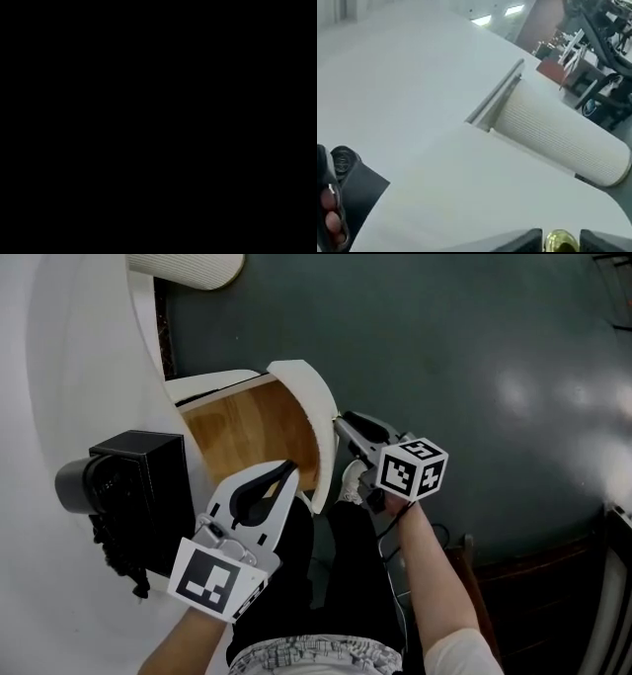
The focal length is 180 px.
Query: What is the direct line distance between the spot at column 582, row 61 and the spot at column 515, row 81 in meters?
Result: 1.00 metres
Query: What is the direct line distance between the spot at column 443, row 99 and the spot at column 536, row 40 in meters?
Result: 4.49 metres
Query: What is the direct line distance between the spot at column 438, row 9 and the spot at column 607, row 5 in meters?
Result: 2.18 metres
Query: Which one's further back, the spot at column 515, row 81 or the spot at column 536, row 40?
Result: the spot at column 536, row 40
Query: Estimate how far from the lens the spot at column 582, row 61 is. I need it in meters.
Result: 1.34 metres
